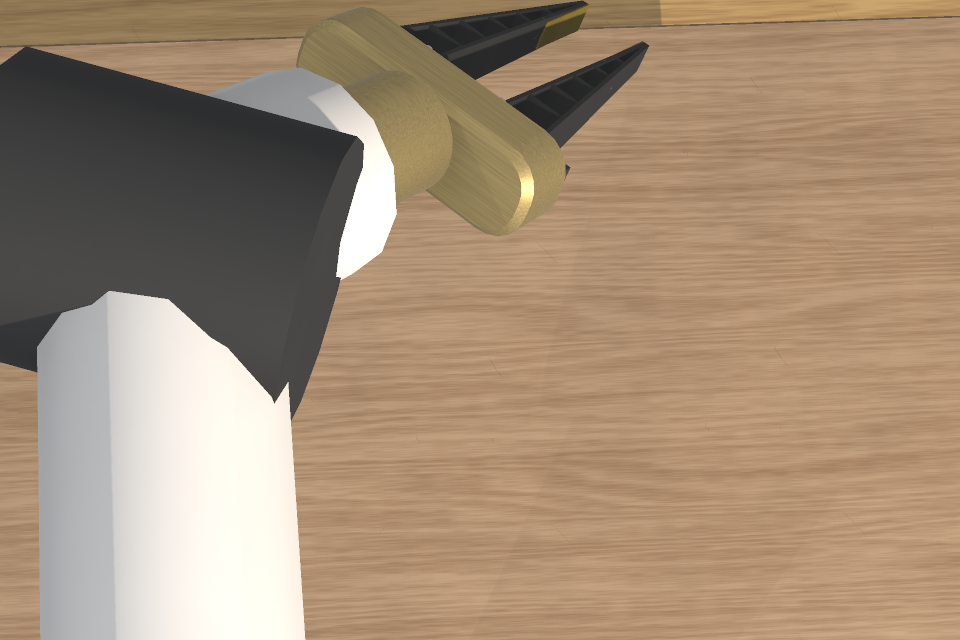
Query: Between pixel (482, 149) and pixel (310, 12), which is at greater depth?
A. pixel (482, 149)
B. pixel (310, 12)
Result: B
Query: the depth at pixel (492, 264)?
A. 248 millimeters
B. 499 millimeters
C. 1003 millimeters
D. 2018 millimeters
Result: C
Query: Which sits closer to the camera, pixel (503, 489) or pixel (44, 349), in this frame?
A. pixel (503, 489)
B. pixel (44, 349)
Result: B
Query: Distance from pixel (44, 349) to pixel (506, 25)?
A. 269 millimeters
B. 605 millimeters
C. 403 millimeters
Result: A
